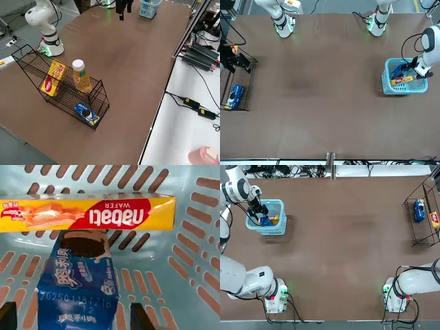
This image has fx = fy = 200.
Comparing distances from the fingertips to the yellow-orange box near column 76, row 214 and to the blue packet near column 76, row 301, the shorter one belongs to the blue packet.
